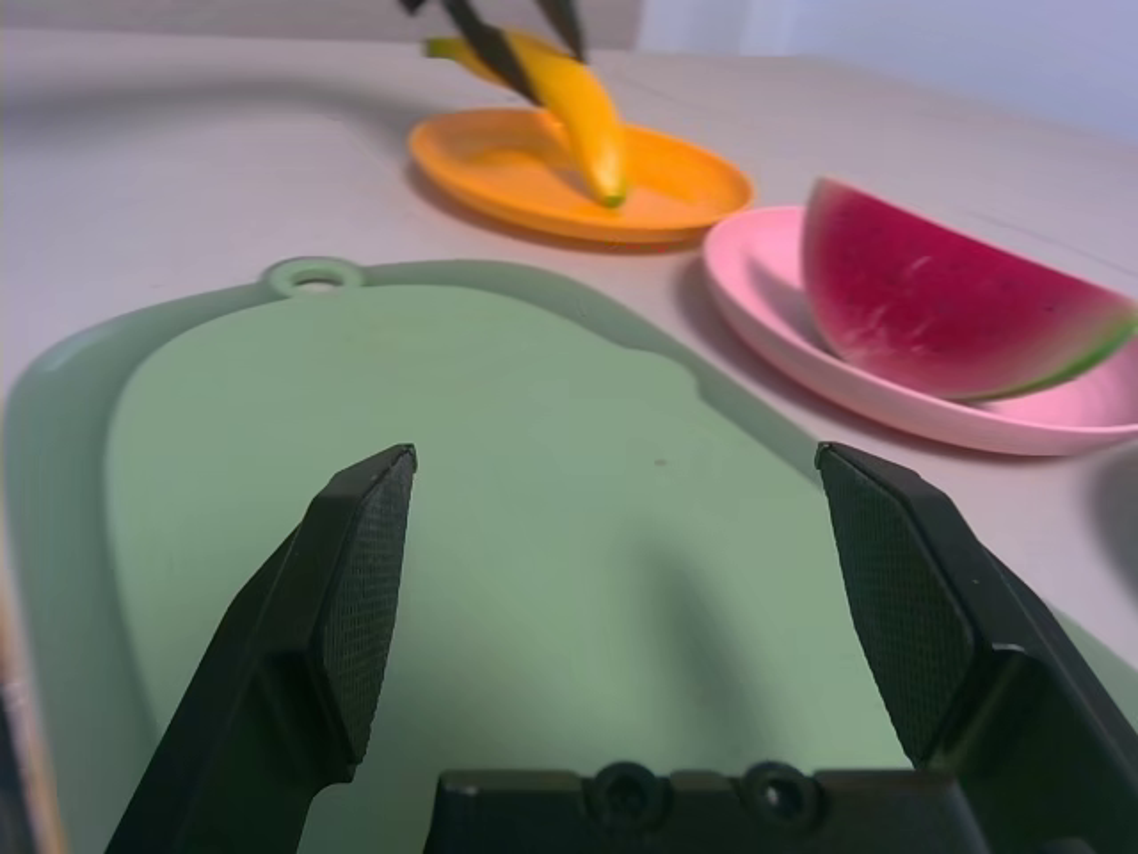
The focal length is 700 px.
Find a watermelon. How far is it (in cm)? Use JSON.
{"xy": [953, 319], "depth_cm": 23.5}
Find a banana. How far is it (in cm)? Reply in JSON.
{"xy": [566, 88], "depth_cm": 34.6}
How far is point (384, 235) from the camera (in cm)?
31.5
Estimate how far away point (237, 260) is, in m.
0.276
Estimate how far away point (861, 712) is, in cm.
15.0
